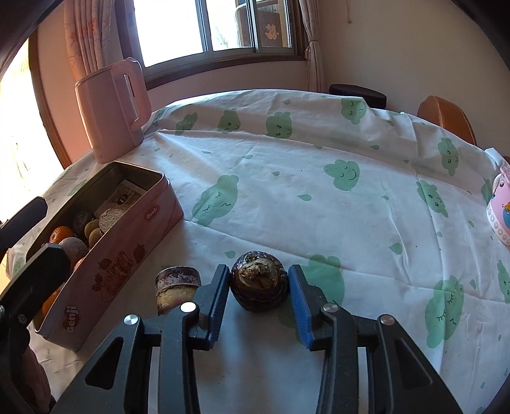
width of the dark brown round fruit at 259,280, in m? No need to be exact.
About 0.03 m.
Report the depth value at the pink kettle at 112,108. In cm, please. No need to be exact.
About 27 cm.
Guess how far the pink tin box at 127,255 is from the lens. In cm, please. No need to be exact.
About 14 cm.
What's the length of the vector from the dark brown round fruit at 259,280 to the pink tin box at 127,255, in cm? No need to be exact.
About 11 cm.
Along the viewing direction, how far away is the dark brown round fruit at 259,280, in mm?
About 108 mm.
